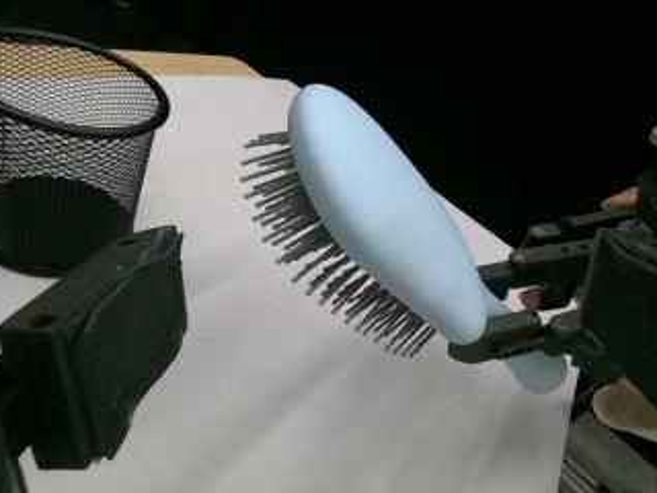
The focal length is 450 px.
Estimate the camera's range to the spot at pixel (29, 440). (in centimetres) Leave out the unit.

6.6

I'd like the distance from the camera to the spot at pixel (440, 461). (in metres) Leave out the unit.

0.268

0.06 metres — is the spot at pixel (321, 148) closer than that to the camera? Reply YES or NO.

NO.

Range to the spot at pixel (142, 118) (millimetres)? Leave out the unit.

254

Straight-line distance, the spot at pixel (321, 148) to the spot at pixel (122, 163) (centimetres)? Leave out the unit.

13.1

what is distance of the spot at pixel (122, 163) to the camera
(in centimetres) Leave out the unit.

22.4

